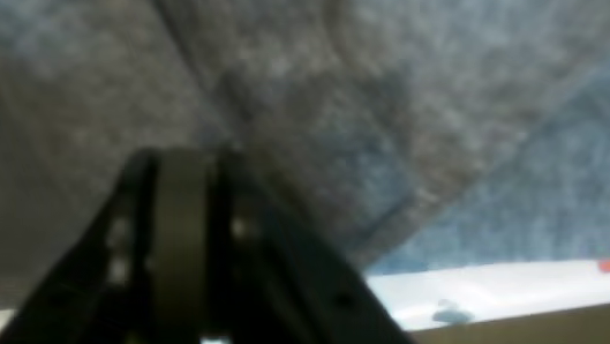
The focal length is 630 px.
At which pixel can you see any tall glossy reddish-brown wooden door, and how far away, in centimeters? Tall glossy reddish-brown wooden door not found
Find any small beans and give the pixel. Not in view
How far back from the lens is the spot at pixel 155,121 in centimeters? Approximately 14.6 cm
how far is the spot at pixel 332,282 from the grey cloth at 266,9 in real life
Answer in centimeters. Approximately 7.4 cm
